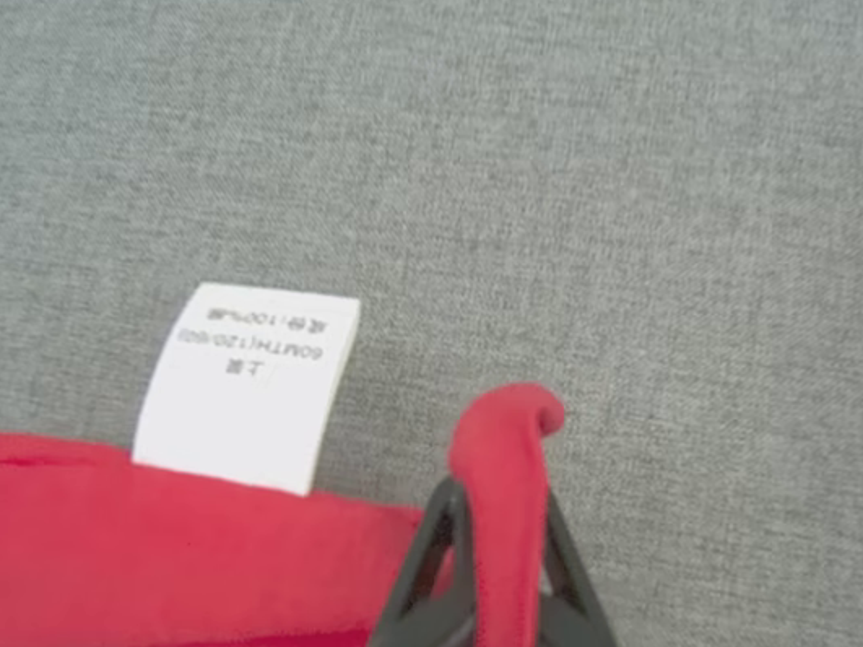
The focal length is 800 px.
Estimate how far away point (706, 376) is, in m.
0.158
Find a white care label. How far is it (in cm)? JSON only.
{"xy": [249, 386], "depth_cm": 11.3}
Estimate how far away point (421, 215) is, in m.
0.171
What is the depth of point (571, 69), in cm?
17.7
